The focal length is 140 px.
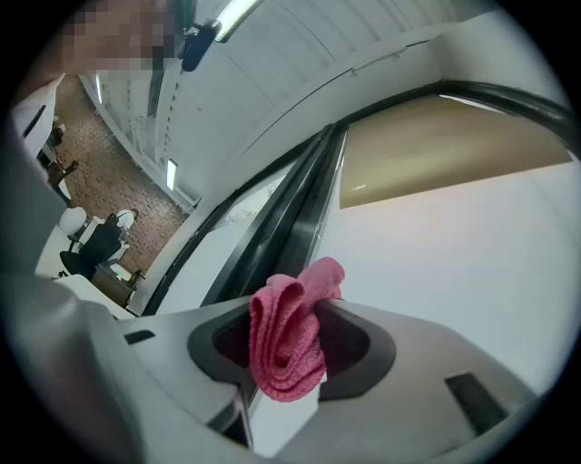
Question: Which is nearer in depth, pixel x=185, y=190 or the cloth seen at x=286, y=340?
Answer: the cloth seen at x=286, y=340

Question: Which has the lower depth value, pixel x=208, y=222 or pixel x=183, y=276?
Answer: pixel x=183, y=276

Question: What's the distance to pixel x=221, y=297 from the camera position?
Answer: about 0.8 feet

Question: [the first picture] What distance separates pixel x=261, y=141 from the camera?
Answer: about 4.9 feet

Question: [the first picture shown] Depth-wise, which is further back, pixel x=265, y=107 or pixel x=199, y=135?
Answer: pixel x=199, y=135

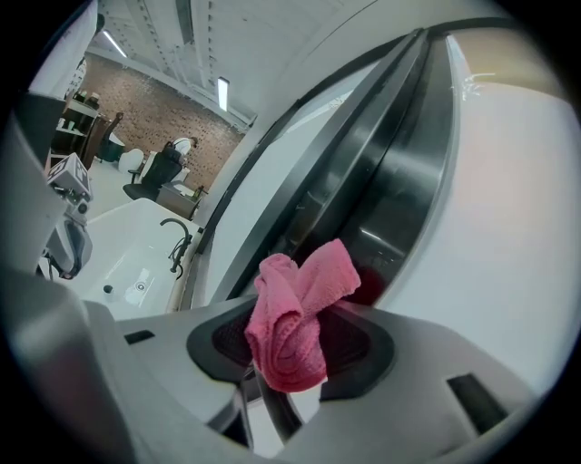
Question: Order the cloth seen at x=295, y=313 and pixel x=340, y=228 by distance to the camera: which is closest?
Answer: the cloth seen at x=295, y=313

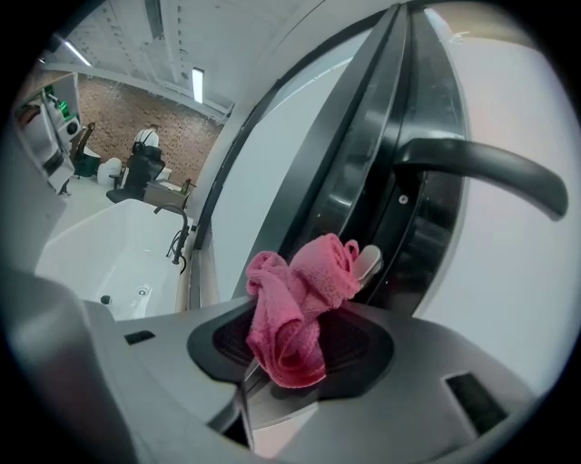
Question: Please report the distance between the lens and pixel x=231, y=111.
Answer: about 9.2 feet

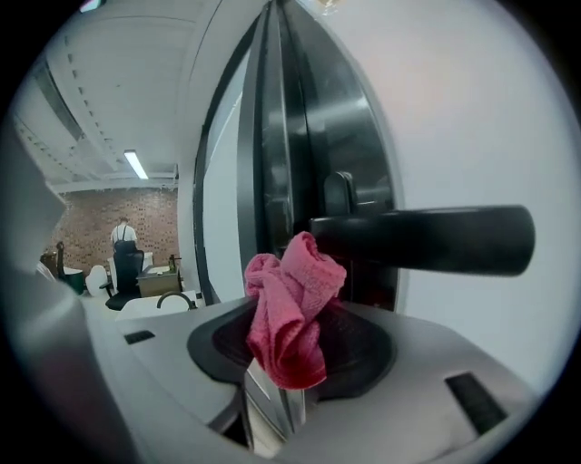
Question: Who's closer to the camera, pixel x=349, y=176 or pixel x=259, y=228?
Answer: pixel x=349, y=176

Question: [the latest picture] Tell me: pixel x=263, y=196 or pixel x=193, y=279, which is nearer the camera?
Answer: pixel x=263, y=196

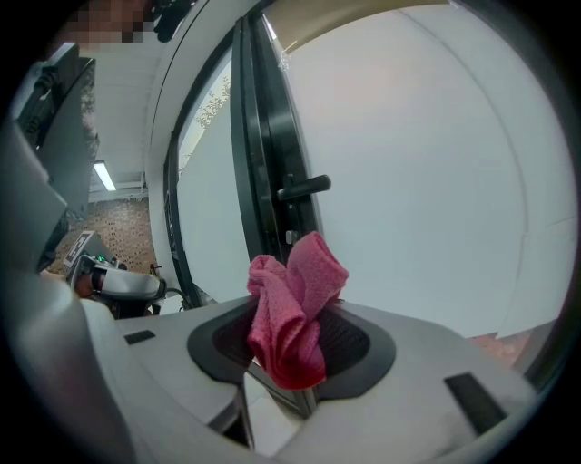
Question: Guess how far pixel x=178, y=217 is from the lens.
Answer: about 4.7 feet

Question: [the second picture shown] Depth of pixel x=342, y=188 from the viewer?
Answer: about 0.5 feet

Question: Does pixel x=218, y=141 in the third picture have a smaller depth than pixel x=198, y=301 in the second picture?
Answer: no

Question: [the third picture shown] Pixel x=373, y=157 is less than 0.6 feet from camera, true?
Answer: yes

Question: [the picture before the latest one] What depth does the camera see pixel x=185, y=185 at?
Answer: about 7.5 feet

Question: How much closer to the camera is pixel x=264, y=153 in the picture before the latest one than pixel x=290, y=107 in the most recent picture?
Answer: 0.4 feet

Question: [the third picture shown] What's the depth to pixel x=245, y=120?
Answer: about 7.3 feet

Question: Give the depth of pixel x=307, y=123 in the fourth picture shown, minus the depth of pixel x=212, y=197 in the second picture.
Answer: -7.6 feet

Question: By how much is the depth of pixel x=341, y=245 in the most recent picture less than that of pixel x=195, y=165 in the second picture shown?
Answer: 9.9 feet

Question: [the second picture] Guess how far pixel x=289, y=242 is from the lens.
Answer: about 0.5 feet

